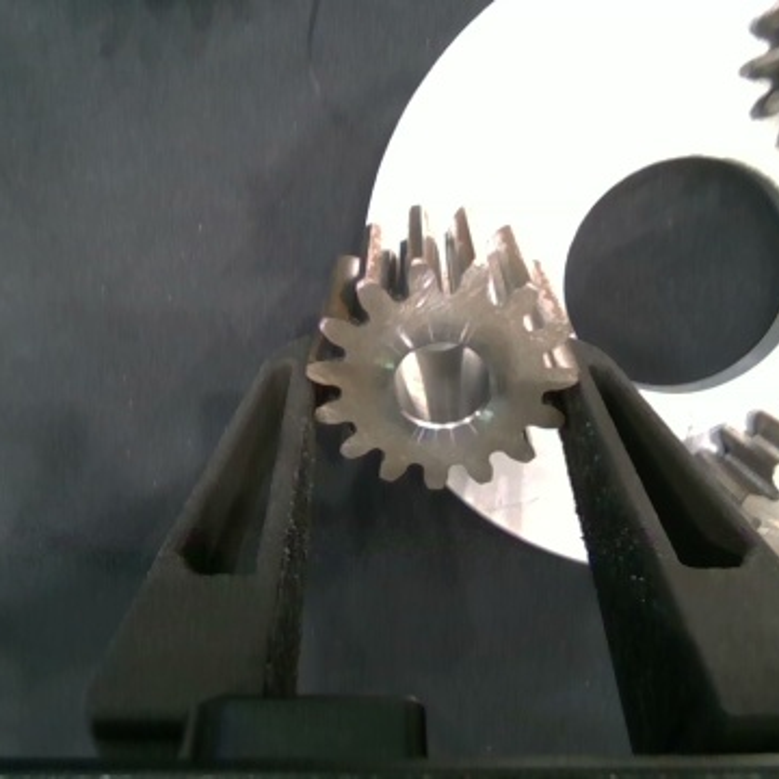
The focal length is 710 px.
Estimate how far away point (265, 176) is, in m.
0.157
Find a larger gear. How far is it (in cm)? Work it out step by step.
Location: (449, 327)
Edges: (330, 315), (559, 389)
Size in pixels = sqrt((559 - 330)**2 + (389 - 315)**2) = 241 px
Physical size ~ 3.6 cm
Depth = focal length * physical size / size in pixels = 710 * 3.6 / 241 = 10.6 cm
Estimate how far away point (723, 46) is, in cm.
13.5
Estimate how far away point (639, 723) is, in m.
0.083
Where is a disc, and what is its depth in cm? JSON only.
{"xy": [587, 89], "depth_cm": 13.9}
